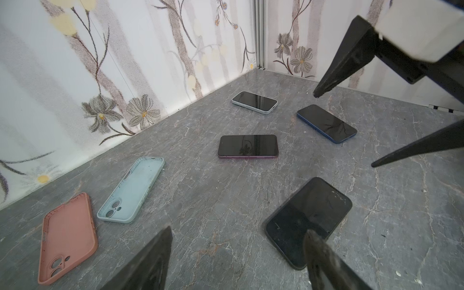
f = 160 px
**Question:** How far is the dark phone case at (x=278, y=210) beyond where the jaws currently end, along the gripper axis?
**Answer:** Still 13.8 cm.

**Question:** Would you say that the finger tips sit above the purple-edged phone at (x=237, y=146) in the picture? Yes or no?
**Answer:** No.

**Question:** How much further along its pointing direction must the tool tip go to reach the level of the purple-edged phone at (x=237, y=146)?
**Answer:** 29.4 cm along the approach axis.

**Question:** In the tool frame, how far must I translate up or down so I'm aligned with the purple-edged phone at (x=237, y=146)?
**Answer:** The gripper should go 10.0 cm down.

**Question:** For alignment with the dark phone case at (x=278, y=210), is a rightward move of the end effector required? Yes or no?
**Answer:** yes

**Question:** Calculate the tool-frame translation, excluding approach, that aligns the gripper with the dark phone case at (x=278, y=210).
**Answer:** You'd move 7.2 cm right and 13.5 cm down.

